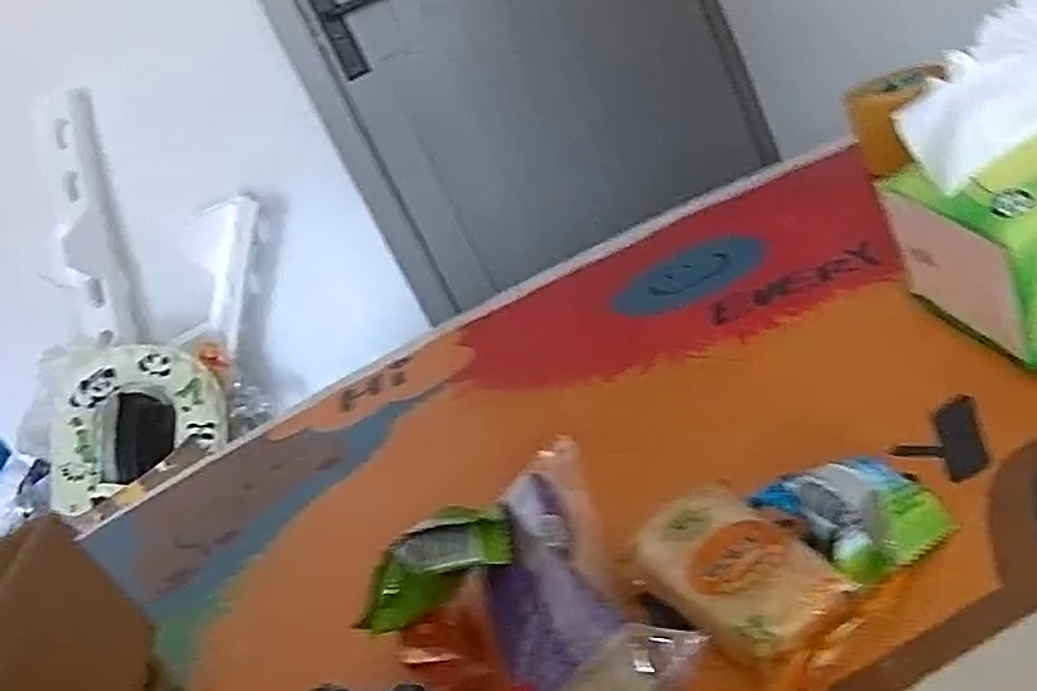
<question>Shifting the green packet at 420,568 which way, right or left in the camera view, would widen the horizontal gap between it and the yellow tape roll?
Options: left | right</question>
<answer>left</answer>
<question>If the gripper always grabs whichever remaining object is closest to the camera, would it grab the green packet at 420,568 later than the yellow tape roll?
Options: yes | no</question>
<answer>no</answer>
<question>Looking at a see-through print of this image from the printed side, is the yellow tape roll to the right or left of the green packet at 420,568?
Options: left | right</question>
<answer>right</answer>
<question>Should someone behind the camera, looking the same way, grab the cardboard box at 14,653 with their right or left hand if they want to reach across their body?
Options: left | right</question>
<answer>right</answer>
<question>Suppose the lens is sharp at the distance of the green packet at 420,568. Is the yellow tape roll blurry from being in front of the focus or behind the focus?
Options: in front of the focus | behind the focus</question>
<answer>behind the focus</answer>
